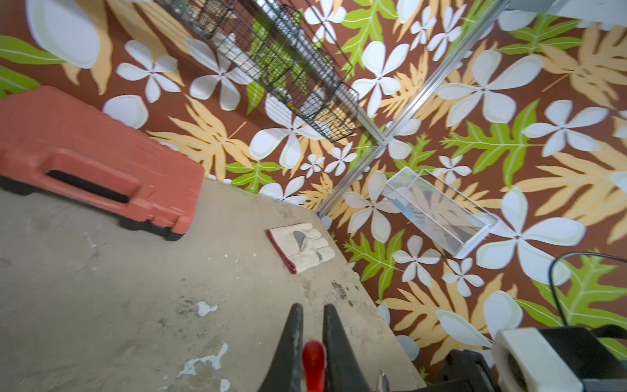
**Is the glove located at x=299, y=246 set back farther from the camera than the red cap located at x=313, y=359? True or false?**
True

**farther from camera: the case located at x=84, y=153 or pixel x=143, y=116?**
pixel x=143, y=116

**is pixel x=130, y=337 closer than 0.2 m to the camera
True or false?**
False

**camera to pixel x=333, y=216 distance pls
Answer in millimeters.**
971

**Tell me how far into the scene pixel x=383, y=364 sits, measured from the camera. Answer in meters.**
0.515

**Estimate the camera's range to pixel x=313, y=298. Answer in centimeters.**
51.5

